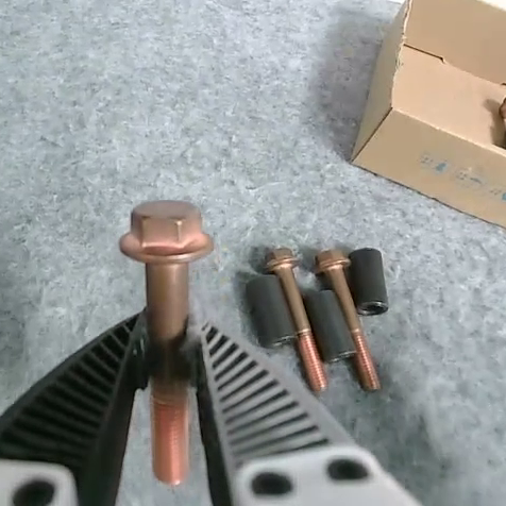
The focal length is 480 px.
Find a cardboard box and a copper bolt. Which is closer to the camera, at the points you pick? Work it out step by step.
Cardboard box: at (450, 65), depth ~ 37.6 cm
Copper bolt: at (282, 262), depth ~ 24.9 cm
Comparison: 24.9 < 37.6
Closer: copper bolt
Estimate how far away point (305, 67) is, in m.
0.349
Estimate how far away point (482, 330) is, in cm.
26.3
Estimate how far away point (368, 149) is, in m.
0.293
